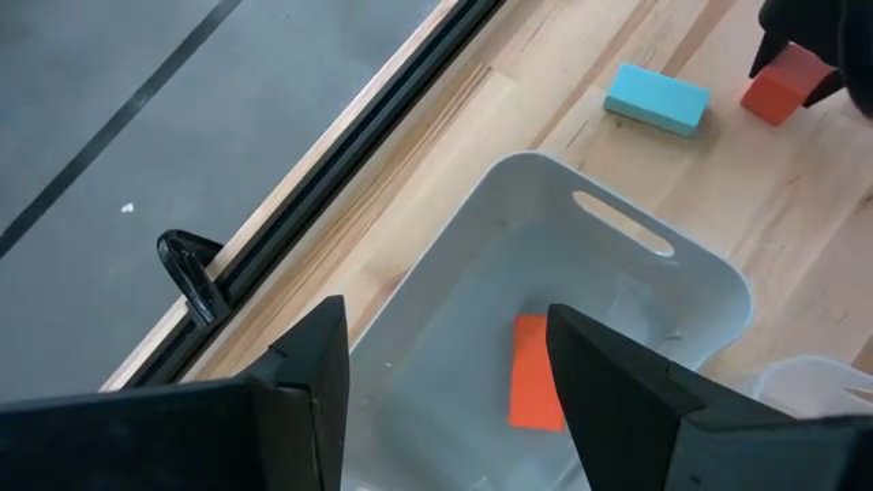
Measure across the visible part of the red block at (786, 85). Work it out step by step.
True size ~ 3.0 cm
Edges: (766, 67), (803, 101)
Size in pixels = sqrt((803 - 766)**2 + (101 - 67)**2) = 50 px
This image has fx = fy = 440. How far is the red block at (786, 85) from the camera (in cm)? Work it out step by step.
Depth = focal length * true size / size in pixels = 440 * 3.0 / 50 = 26.4 cm
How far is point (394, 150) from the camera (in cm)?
32.9
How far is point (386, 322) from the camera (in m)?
0.234
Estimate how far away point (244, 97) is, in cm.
146.0
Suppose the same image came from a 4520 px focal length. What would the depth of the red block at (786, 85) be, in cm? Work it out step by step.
Depth = focal length * true size / size in pixels = 4520 * 3.0 / 50 = 271.2 cm
